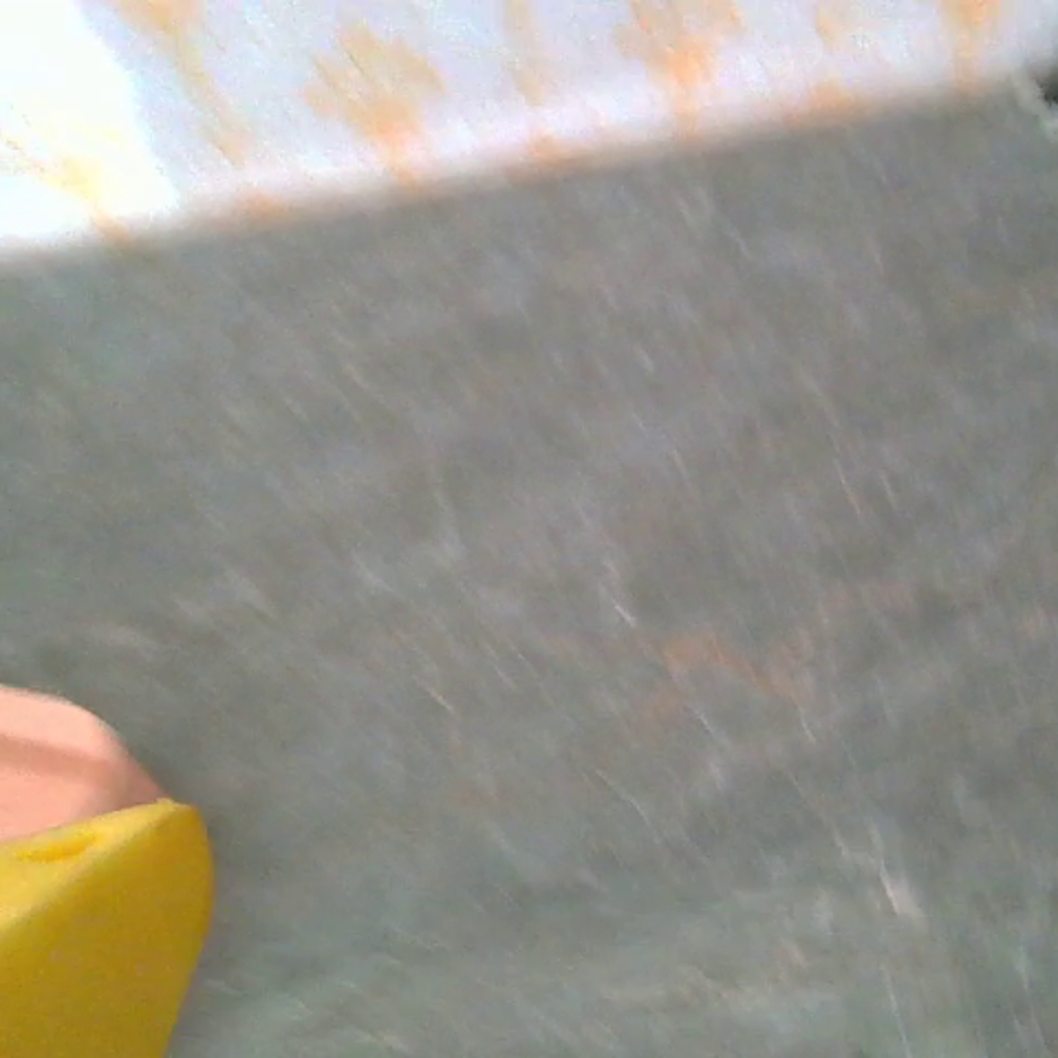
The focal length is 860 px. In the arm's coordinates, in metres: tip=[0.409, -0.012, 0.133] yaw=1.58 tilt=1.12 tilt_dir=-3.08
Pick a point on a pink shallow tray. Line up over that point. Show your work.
Pink shallow tray: pixel (20, 761)
Spot straight below the gripper: (703, 1019)
Gap right in the picture ~ -0.182 m
Gap up in the picture ~ 0.062 m
Picture right, in the arm's axes = (cos(yaw), sin(yaw)) = (cos(1.58), sin(1.58)) = (-0.009, 1.000)
Picture up, in the arm's axes = (-sin(yaw), cos(yaw)) = (-1.000, -0.009)
Move = gap right * picture right + gap up * picture up = -0.182 * (-0.009, 1.000) + 0.062 * (-1.000, -0.009) = (-0.060, -0.183) m
New position = tip + move = (0.409, -0.012) + (-0.060, -0.183) = (0.349, -0.195) m
Length of the move = sqrt((-0.060)**2 + (-0.183)**2) = 0.193 m
Lined up before moving (within 0.02 m)? 0.193 >= 0.02, so no
